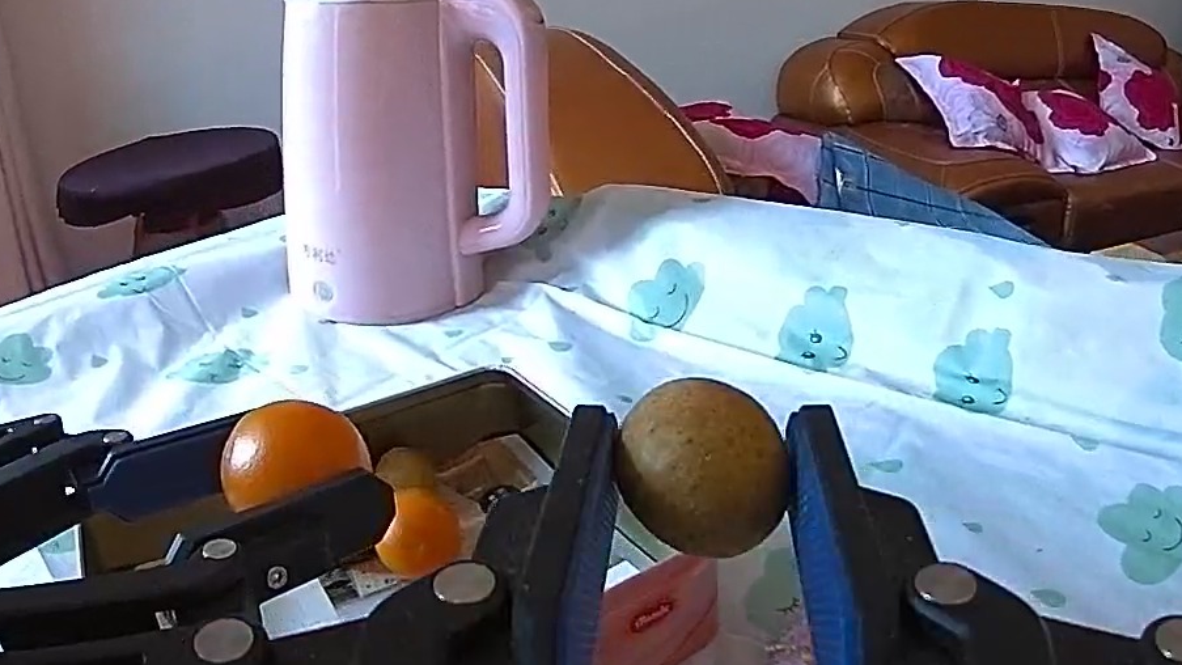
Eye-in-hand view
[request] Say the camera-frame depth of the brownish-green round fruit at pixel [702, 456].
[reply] about 108 mm
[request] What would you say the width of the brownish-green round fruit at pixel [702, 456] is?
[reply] about 27 mm
